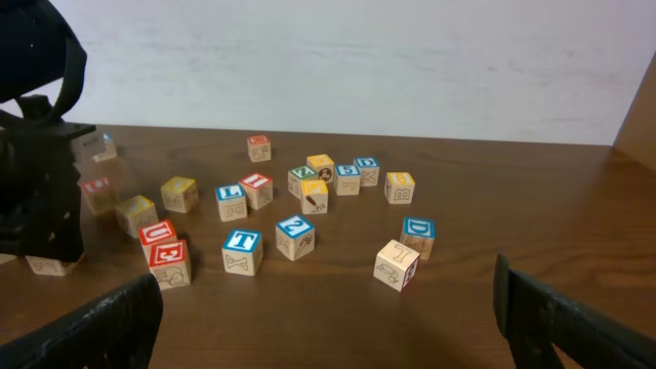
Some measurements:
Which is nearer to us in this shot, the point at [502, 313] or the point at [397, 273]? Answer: The point at [502, 313]
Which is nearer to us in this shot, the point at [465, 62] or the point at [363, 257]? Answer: The point at [363, 257]
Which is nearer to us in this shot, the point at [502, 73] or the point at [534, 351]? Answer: The point at [534, 351]
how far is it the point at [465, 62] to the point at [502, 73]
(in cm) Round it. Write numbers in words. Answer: Seven centimetres
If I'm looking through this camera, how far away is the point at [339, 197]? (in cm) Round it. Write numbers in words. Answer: Forty-four centimetres
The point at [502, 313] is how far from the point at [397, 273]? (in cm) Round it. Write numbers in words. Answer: Twenty-two centimetres
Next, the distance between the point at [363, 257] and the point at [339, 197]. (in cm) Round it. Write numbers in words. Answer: Eleven centimetres
